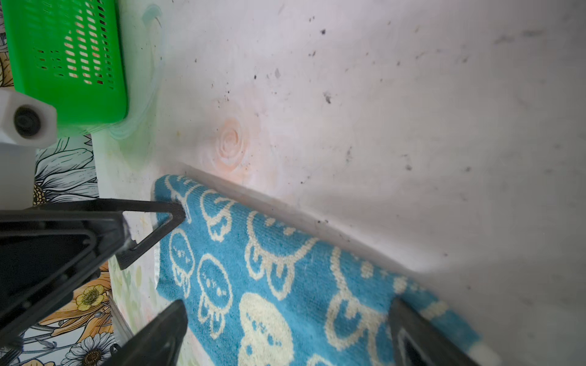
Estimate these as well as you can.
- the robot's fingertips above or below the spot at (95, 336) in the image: above
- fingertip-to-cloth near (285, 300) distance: 2.9 centimeters
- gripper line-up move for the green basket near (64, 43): 24.5 centimeters left / 12.5 centimeters up
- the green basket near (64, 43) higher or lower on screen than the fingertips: higher
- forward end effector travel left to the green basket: 21.7 centimeters
